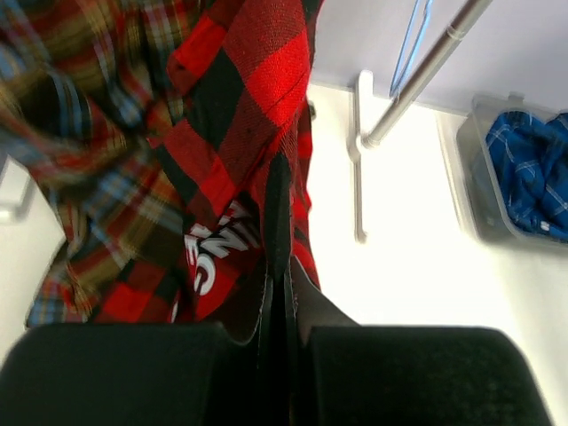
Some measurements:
Query: Next, the distance between pixel <43, 167> and pixel <440, 19>. [m] Round it.
Result: 0.63
Query: Guess how far pixel <286, 37> is from the lens. [m] Round it.
Result: 0.11
Query: Find the depth of pixel <357, 138>. [m] Round it.
Result: 0.61
Query: Tell me if pixel <440, 19> is farther away than pixel <383, 84>. (Y/N)
Result: N
Query: Tell me the distance between the camera and pixel <43, 167>. [m] Round it.
Result: 0.30
Query: Checking: how far is pixel <399, 151> from my camera right now? [m] Round it.
Result: 0.66
Query: What distance is pixel <73, 315> from the camera at? [m] Round it.
Result: 0.38
